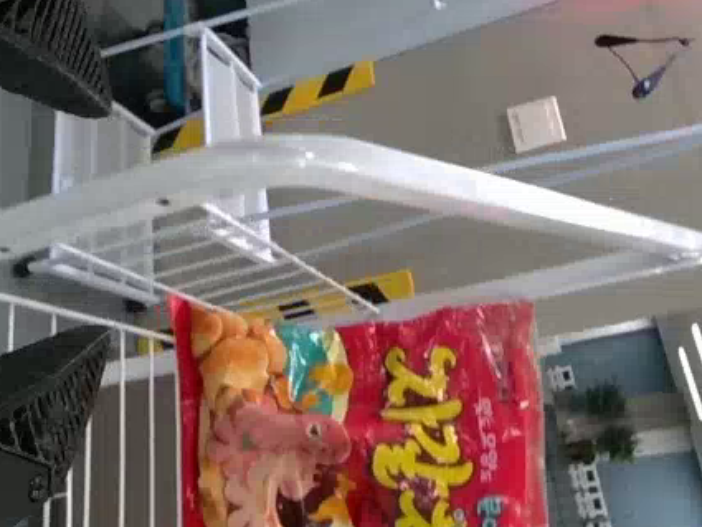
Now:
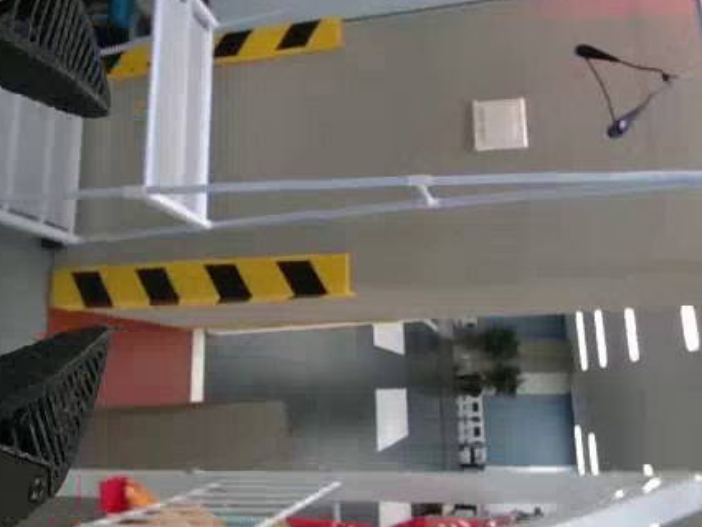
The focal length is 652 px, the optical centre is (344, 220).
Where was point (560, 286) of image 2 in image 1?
hidden
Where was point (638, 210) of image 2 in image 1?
[688, 177]
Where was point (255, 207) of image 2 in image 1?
[315, 241]
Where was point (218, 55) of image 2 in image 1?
[265, 112]
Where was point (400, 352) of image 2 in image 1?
hidden
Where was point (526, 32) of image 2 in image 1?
[546, 36]
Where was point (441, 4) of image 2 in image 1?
[462, 28]
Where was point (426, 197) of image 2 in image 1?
hidden
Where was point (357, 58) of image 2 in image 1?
[392, 90]
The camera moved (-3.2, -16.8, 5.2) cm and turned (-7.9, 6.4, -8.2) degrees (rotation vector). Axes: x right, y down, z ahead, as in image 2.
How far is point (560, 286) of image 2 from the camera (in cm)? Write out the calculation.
Match in image 1: hidden, so can't triangulate
Estimated depth ≈ 153.2 cm
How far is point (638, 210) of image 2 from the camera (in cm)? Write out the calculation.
Match in image 1: (688, 177)
Lens distortion: small
Corrected for the turn = (688, 177) rotated by (7.9, -6.4, 8.2) degrees = (612, 133)
Shift in y = 133 - 210 = -77 px
Pixels from centre = 133 - 220 = -87 px
Depth = (focal length * move down - pixels from centre * move ahead) / shift = (652 * (-16.8) - (-87) * 5.2) / (-77) = (-10953.6 - (-452.4)) / (-77) = -10501.2 / (-77) = 136.4 cm
